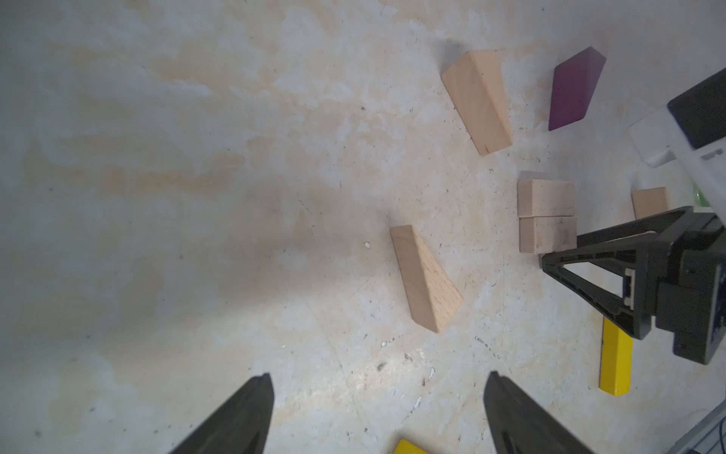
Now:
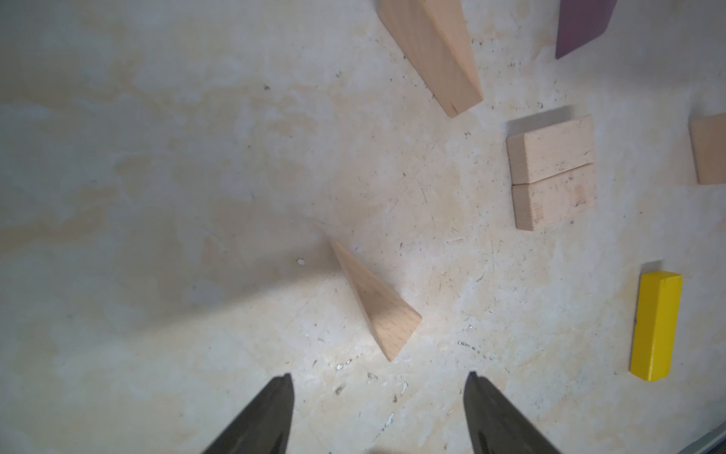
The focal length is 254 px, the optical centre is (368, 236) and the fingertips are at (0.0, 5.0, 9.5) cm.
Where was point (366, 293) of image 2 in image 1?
[428, 270]
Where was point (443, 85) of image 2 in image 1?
[482, 131]
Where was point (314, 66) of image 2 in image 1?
[396, 101]
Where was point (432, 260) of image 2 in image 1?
[461, 262]
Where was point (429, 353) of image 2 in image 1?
[453, 343]
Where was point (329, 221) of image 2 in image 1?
[391, 215]
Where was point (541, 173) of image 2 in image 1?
[541, 211]
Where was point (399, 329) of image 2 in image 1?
[447, 305]
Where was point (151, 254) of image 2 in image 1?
[258, 216]
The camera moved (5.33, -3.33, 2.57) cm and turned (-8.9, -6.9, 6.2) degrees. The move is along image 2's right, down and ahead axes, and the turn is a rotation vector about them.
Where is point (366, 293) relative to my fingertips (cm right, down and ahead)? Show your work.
Same point in image 1: (428, 270)
Lens distortion: small
With the camera's turn undone = (428, 270) rotated by (8.9, 6.9, -6.2) degrees = (462, 222)
Shift in x = 462 - 366 = 96 px
Pixels from centre = 462 - 368 = 94 px
Depth = (focal length × move right - pixels from centre × move ahead) / shift = (254 × 5.33 - 94 × 2.57) / 96 = (1353.82 - 241.58) / 96 = 1112.24 / 96 = 11.6 cm
Right of the camera ≈ -0.1 cm
Down from the camera ≈ 2.4 cm
From the fingertips = (right, down, depth) - fingertips = (-0.1, 2.4, 11.6) - (0.0, 5.0, 9.5) = (-0.1, -2.6, 2.1) cm
Would closing now pinch that exact spot? no
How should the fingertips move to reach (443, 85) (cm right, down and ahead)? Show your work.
Same point in image 1: (482, 131)
Lens distortion: small
With the camera's turn undone = (482, 131) rotated by (8.9, 6.9, -6.2) degrees = (517, 56)
Shift in x = 517 - 443 = 74 px
Pixels from centre = 517 - 368 = 149 px
Depth = (focal length × move right - pixels from centre × move ahead) / shift = (254 × 5.33 - 149 × 2.57) / 74 = (1353.82 - 382.93) / 74 = 970.89 / 74 = 13.1 cm
Right of the camera ≈ 3.9 cm
Down from the camera ≈ -7.3 cm
From the fingertips = (right, down, depth) - fingertips = (3.9, -7.3, 13.1) - (0.0, 5.0, 9.5) = (3.9, -12.3, 3.6) cm
Would closing now pinch that exact spot? no
